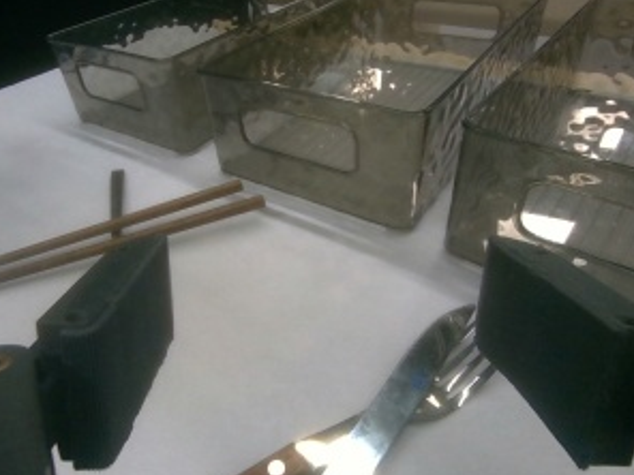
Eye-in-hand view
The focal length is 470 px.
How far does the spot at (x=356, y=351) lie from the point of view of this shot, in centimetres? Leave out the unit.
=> 21.6
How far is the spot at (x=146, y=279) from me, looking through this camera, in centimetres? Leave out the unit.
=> 8.5
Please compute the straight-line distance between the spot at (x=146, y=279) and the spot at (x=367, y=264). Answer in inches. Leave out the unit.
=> 7.3
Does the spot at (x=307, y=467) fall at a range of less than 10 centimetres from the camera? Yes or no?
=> No.
